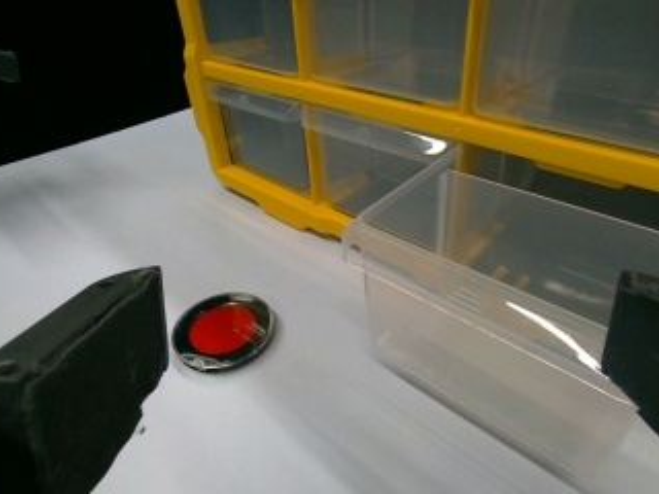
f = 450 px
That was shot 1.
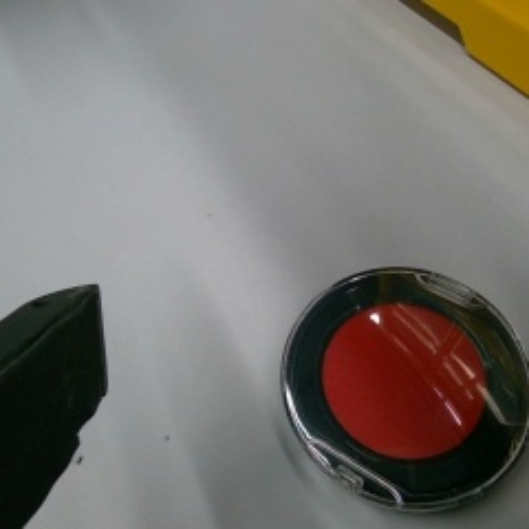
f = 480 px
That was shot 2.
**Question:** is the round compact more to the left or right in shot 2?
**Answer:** right

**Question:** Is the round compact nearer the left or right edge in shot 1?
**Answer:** left

